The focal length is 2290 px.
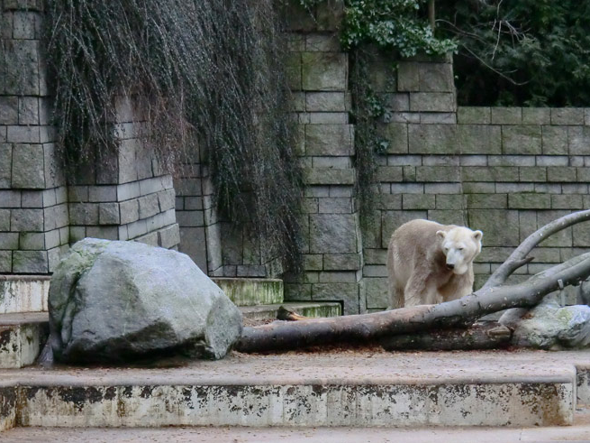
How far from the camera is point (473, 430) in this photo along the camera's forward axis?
1102 centimetres

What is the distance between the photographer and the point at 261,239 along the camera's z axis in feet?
83.0

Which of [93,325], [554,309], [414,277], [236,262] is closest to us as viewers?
[93,325]

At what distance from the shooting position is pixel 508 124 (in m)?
29.2

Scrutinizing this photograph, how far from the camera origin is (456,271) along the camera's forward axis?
17087mm

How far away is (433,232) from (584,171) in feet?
38.4

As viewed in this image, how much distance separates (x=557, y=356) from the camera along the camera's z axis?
541 inches

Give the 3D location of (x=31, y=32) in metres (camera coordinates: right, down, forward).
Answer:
(-1.99, -1.42, 17.37)

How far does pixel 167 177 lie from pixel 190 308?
29.7 feet

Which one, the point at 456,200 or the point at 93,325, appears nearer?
the point at 93,325

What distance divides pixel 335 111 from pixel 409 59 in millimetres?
1679

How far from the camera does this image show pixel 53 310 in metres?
12.1

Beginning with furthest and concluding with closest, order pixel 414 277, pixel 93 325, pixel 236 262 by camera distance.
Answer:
pixel 236 262, pixel 414 277, pixel 93 325

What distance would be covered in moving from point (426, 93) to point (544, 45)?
501cm

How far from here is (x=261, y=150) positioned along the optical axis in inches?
959

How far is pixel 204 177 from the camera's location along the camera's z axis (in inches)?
935

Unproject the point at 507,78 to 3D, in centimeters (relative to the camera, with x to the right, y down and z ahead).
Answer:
(307, -206, 3317)

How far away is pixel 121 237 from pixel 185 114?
2.40 meters

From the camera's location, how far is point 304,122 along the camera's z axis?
27413 millimetres

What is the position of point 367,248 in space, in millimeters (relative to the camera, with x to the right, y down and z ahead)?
(914, 343, 29080)

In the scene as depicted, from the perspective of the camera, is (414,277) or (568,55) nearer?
(414,277)

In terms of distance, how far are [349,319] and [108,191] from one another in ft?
15.8

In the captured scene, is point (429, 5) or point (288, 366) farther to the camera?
point (429, 5)
